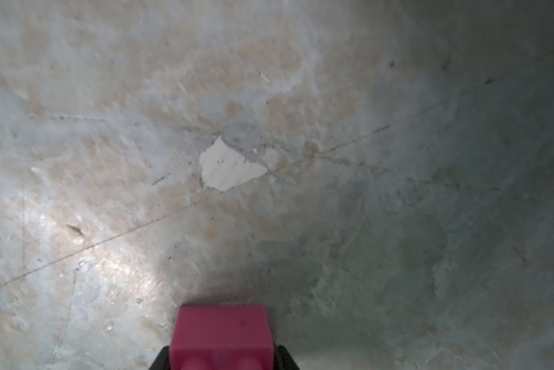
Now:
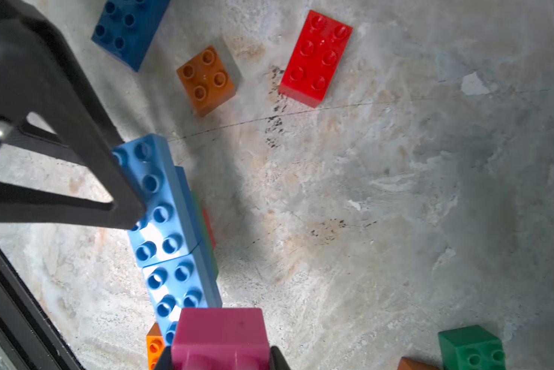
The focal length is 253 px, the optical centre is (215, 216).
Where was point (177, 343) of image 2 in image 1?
moved
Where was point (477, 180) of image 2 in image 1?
[307, 329]
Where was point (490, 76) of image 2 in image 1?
[256, 138]
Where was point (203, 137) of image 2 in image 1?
out of view
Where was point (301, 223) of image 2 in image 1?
out of view
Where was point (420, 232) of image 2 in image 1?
out of view
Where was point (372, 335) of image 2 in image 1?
out of view
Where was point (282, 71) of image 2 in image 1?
out of view
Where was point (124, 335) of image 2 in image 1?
out of view
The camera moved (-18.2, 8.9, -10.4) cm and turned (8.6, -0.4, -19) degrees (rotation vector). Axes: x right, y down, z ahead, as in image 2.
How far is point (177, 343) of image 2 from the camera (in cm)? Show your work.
Match in image 1: it moved, so can't triangulate
Depth by eye ≈ 7.8 cm
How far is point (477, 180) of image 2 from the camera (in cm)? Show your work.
Match in image 1: (307, 329)
Lens distortion: small, but non-square pixels can throw off triangulation
Depth by eye ≈ 19.3 cm
